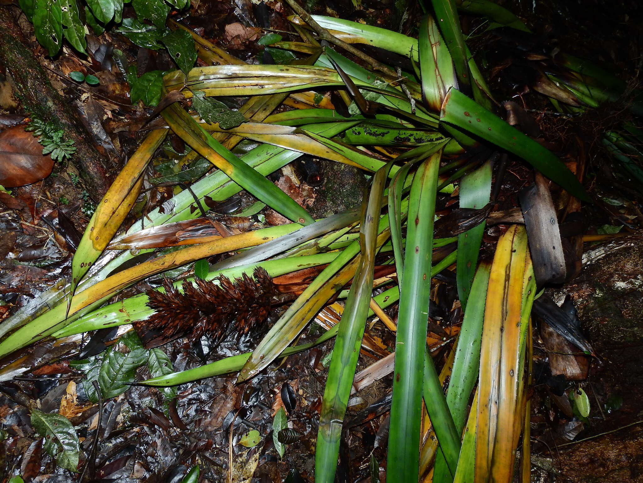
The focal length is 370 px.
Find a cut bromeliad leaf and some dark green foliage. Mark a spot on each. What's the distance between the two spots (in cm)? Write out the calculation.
Cut bromeliad leaf: pixel (114, 207), depth ≈ 56.1 cm
Dark green foliage: pixel (51, 140), depth ≈ 56.4 cm
Offset in the image plane ≈ 13.9 cm
Depth offset = 56.4 - 56.1 = 0.3 cm
Straight-line distance = √(offset in the image plane² + depth offset²) = √(13.9² + 0.3²) = 13.9 cm
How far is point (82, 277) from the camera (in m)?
0.546
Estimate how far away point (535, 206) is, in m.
0.551
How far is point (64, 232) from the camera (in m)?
0.591
